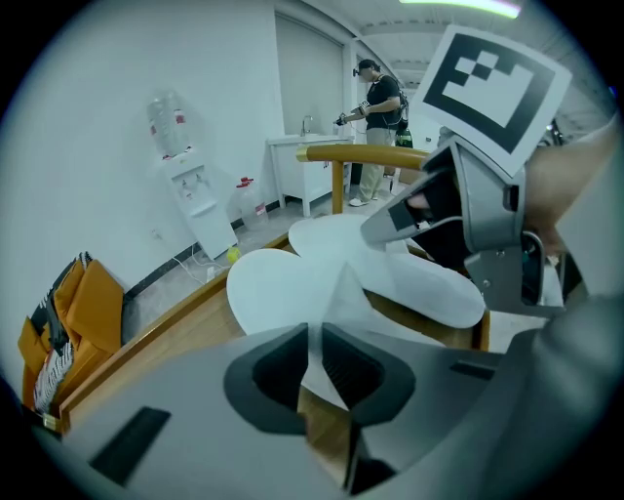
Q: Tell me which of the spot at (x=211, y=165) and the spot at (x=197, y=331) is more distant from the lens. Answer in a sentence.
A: It would be the spot at (x=211, y=165).
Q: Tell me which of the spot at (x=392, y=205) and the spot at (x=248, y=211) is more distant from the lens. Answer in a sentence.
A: It would be the spot at (x=248, y=211).
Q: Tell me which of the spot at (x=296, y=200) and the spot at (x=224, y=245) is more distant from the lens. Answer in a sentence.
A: It would be the spot at (x=296, y=200).
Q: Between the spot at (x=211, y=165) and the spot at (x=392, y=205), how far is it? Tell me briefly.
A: Around 147.2 centimetres.
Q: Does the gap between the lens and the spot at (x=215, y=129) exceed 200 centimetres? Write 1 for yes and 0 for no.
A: 0
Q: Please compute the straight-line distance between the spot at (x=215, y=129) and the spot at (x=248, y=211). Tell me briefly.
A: Best guess: 79.3 centimetres.
